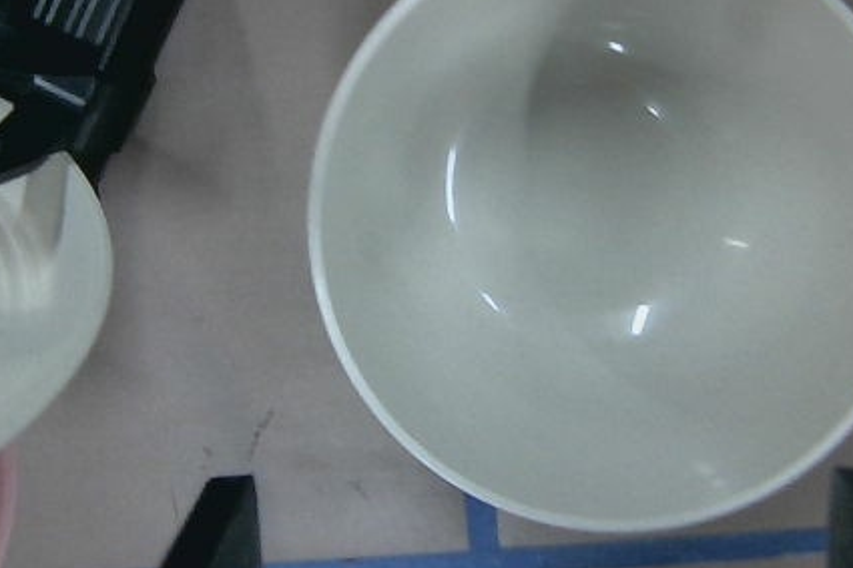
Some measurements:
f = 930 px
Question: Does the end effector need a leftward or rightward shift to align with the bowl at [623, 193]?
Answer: right

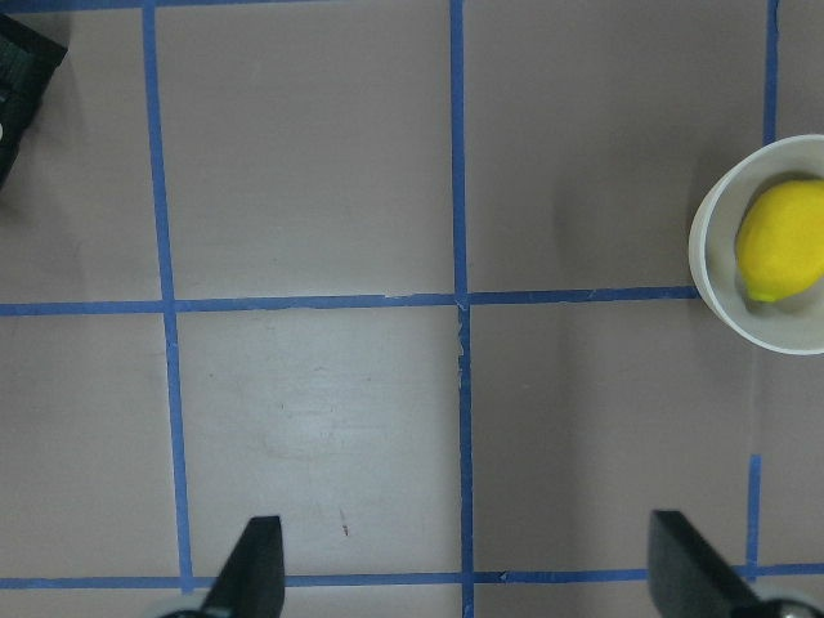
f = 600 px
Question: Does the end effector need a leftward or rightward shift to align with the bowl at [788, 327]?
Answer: right

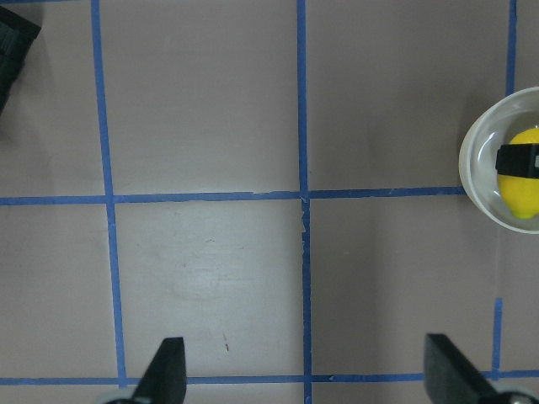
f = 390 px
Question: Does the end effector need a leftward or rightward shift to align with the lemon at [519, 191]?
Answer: right

